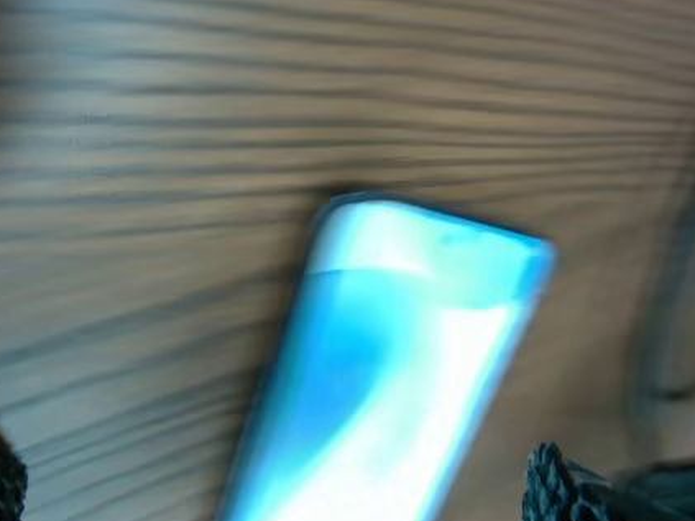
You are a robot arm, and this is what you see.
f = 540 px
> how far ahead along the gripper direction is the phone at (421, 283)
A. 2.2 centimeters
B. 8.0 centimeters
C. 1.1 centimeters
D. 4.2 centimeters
D
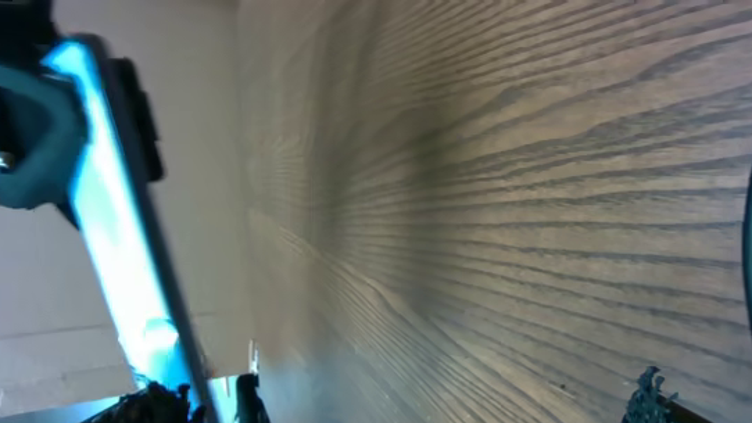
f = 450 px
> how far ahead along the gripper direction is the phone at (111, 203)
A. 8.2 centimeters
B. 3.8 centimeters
A
